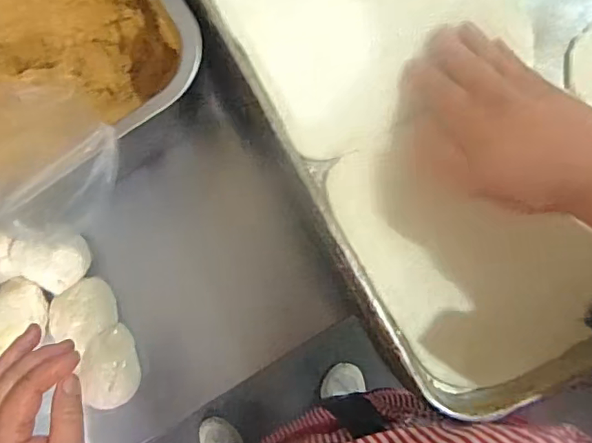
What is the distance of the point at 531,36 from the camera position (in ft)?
1.431

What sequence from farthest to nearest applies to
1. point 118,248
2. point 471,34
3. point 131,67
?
point 118,248 → point 131,67 → point 471,34

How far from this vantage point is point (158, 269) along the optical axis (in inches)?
20.98

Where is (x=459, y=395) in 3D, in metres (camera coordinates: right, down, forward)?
(0.111, 0.125, 0.393)

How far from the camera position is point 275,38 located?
42.8cm

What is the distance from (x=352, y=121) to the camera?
0.438 meters

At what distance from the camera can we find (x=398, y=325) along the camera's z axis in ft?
1.304

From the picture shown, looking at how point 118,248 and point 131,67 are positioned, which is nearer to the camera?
point 131,67

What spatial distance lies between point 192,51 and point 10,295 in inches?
11.54

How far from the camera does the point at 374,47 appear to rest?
45.0 cm

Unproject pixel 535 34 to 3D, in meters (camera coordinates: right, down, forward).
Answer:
(0.164, -0.130, 0.437)

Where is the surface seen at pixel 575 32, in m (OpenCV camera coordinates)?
(0.189, -0.129, 0.436)

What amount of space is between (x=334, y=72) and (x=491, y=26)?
113mm

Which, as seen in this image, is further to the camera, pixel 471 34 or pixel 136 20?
pixel 136 20

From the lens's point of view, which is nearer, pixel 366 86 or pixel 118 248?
pixel 366 86

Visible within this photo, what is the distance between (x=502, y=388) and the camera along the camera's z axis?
380 millimetres

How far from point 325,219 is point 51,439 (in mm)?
236

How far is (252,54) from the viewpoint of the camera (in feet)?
1.382

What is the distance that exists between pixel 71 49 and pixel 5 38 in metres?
0.061

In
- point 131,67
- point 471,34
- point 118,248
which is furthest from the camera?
point 118,248

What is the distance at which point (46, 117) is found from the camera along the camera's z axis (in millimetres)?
382

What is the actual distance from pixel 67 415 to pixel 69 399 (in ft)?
0.036

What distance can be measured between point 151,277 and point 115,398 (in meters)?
0.129
